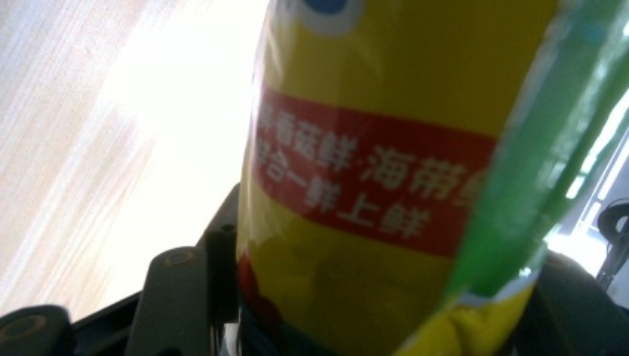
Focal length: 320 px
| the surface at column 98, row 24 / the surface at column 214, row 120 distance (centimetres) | 17.1 |
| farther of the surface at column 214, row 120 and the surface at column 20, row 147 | surface at column 214, row 120 |
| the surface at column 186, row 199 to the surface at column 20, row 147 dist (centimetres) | 20.6 |
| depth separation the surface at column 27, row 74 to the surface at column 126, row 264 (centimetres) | 15.6 |
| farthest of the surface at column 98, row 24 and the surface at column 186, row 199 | surface at column 186, row 199 |
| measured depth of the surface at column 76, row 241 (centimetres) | 22.0 |
